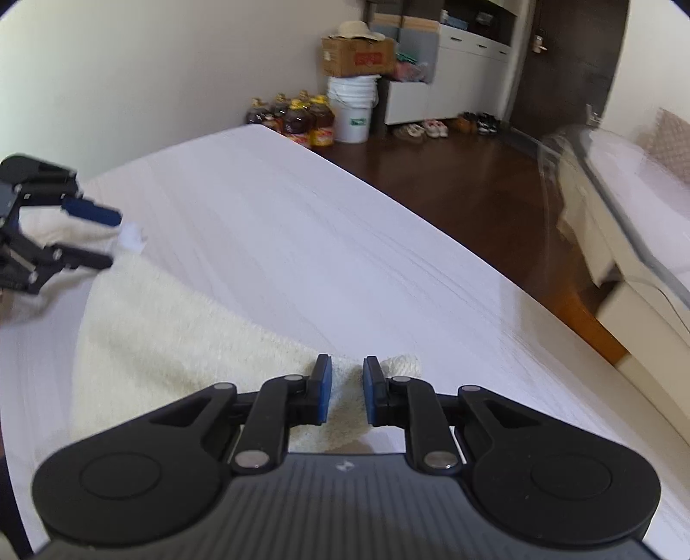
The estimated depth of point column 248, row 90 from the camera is 57 inches.
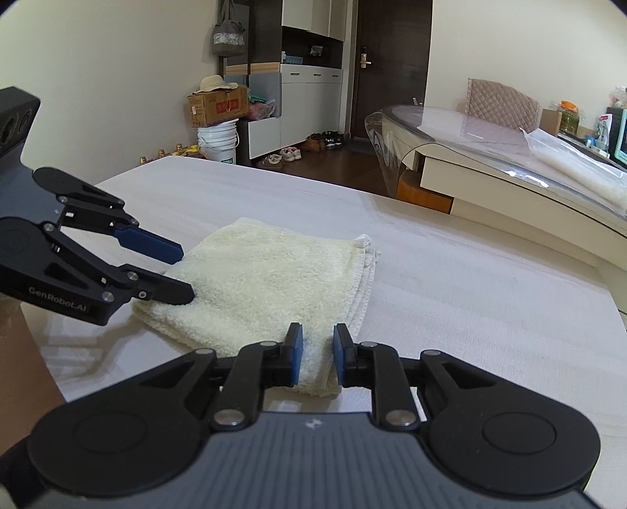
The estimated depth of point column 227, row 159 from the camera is 77 inches.
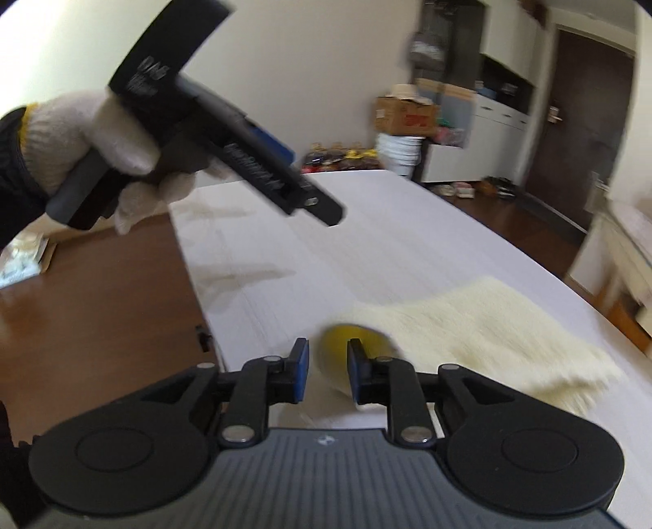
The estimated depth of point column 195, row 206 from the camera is 14 inches.
